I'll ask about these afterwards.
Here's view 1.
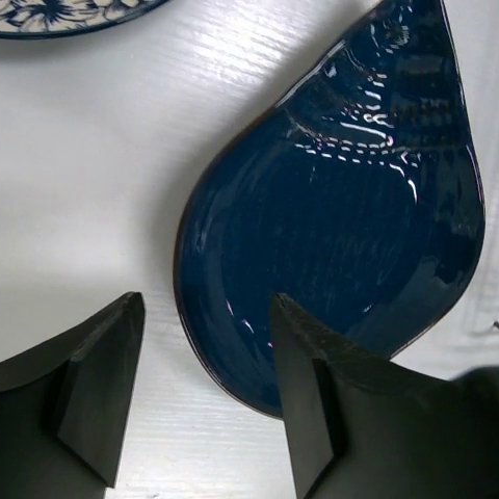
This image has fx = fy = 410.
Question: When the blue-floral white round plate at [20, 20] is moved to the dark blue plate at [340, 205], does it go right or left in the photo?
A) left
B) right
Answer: B) right

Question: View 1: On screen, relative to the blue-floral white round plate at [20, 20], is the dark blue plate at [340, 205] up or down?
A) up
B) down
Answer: B) down

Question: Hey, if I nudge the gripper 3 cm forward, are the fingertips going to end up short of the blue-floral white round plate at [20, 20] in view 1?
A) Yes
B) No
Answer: A) Yes

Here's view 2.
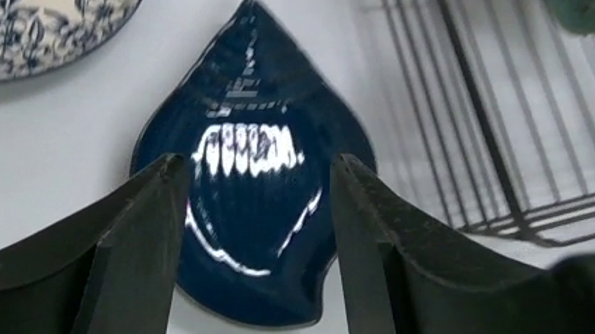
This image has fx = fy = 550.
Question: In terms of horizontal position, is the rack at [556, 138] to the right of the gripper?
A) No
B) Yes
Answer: B) Yes

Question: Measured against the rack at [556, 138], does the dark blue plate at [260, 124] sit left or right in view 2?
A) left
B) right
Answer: A) left

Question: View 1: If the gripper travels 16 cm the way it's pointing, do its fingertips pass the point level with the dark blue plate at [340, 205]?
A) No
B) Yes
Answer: B) Yes

